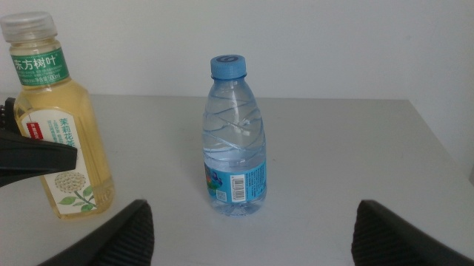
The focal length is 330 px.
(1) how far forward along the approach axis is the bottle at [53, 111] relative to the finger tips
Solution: About 17.9 centimeters, forward only.
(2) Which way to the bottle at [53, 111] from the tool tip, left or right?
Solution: The answer is left.
